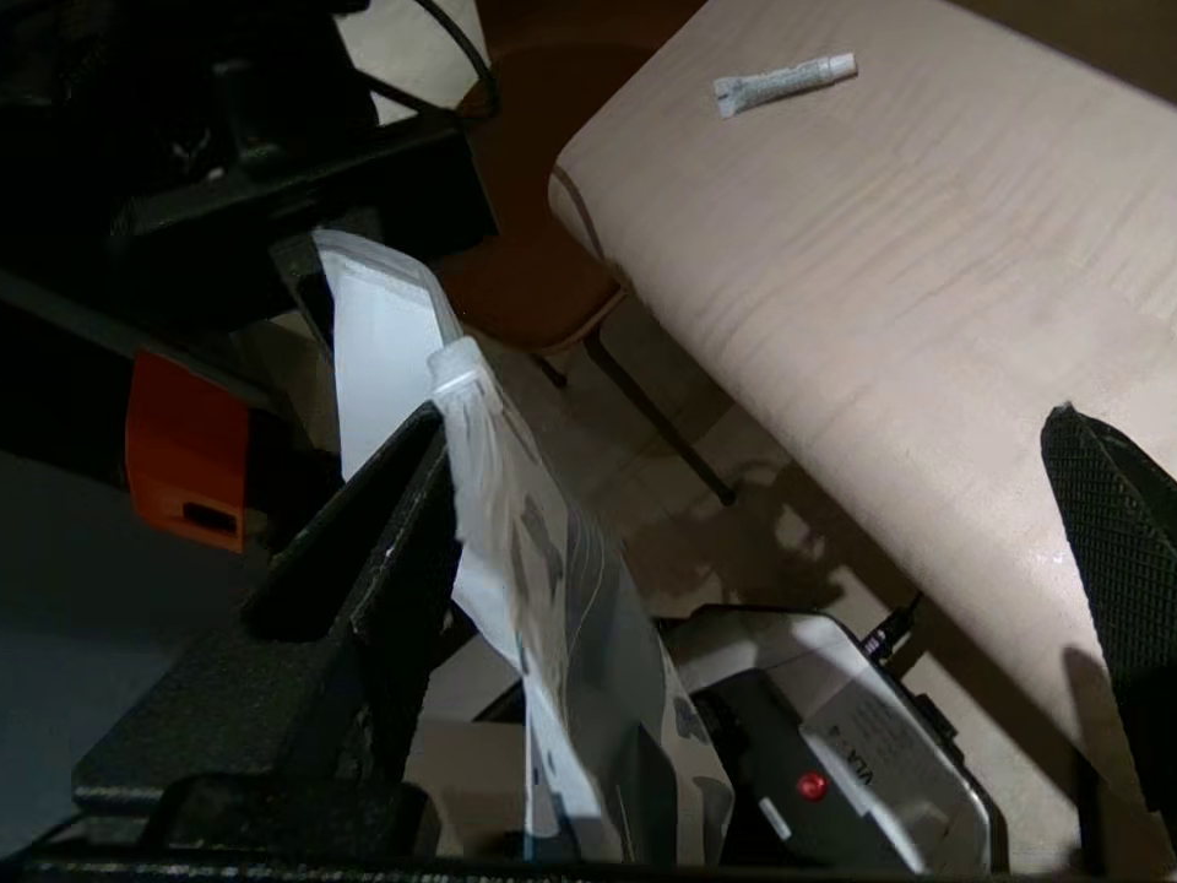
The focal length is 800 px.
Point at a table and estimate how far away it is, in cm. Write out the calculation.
Location: (1018, 308)
Endpoints: (945, 612), (1175, 108)
Apparent size = √((1175 - 945)² + (612 - 108)²) = 554 px
True size ≈ 23.1 cm
Distance = focal length × true size / apparent size = 800 × 23.1 / 554 = 33.4 cm
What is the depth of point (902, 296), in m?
0.353
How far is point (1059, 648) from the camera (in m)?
0.280
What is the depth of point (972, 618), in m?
0.307
